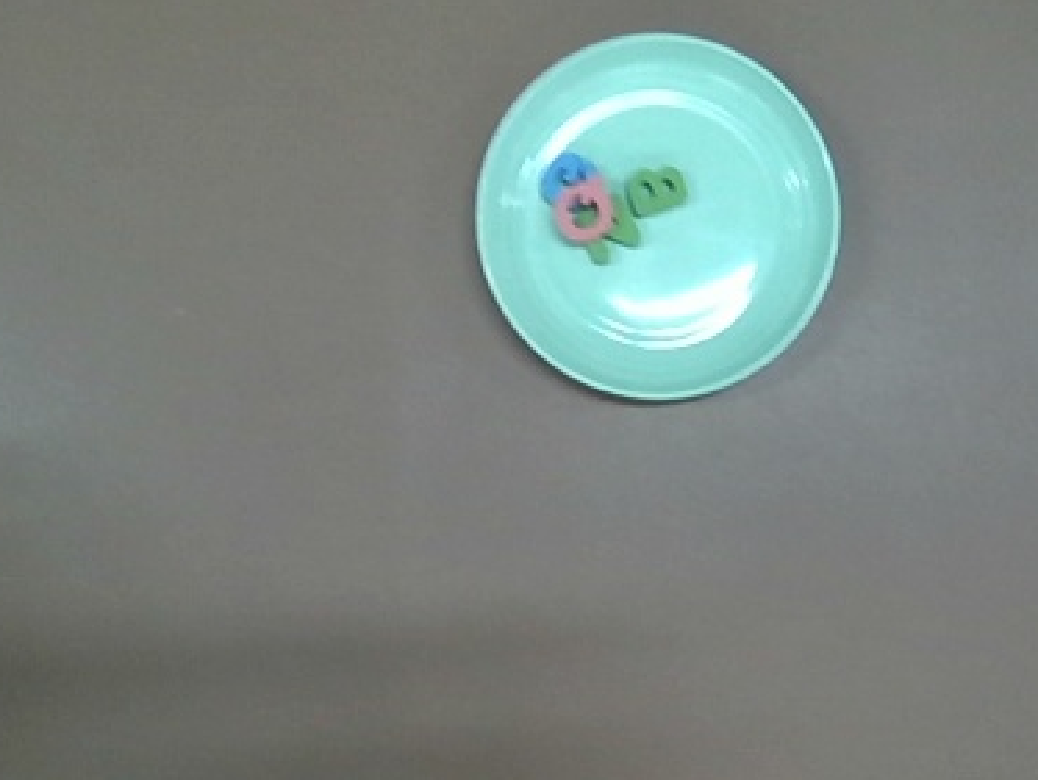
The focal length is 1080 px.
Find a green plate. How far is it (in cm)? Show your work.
Pixel: (709, 273)
Edges: (528, 87), (787, 346)
Size in the image = √((787 - 528)² + (346 - 87)²) = 366 px
Physical size ≈ 20.0 cm
Distance = focal length × physical size / size in the image = 1080 × 20.0 / 366 = 59.0 cm
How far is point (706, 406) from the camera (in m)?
0.614
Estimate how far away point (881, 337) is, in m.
0.612
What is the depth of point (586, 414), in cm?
61.5
